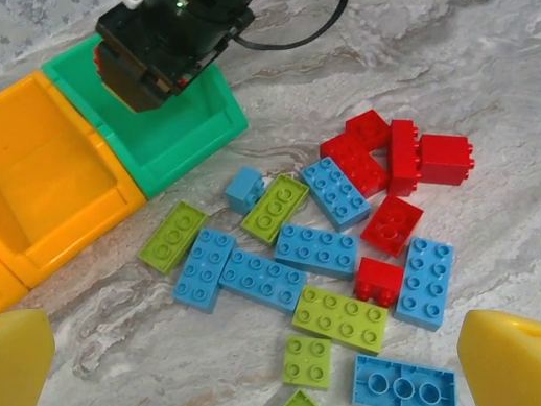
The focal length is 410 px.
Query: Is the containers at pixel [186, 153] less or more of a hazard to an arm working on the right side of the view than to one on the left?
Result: less
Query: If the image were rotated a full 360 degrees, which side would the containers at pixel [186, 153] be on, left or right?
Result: left
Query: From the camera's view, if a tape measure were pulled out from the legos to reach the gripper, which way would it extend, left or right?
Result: left
